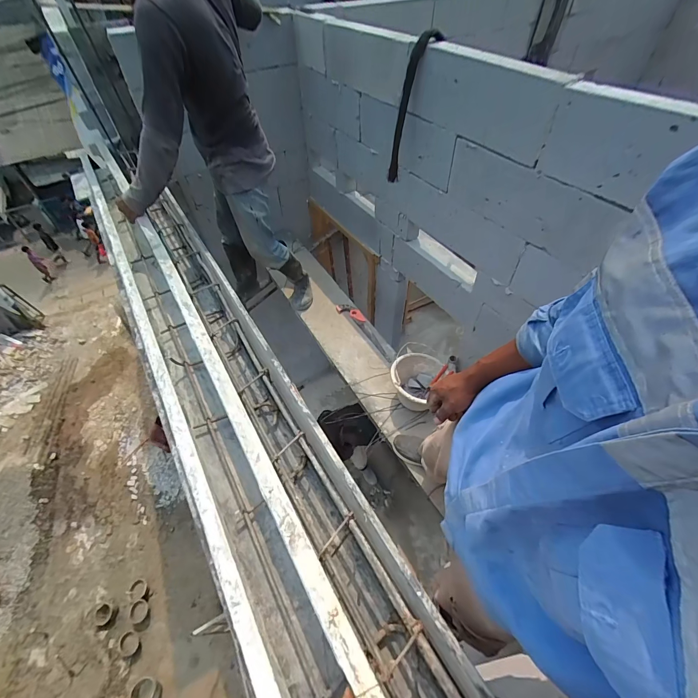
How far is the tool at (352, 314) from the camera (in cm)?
190.4
